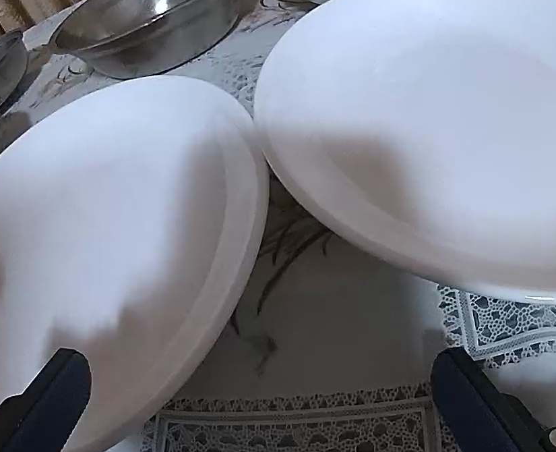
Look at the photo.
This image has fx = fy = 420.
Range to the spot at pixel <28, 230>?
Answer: 19.8 cm from the camera.
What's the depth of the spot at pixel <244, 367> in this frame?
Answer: Somewhere near 13.1 cm.
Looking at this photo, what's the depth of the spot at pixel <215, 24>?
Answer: Estimated at 24.5 cm.
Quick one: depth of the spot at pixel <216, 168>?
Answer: It's 16.5 cm away.
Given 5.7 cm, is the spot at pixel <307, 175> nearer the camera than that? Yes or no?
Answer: no
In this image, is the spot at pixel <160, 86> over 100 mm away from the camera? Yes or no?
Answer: yes
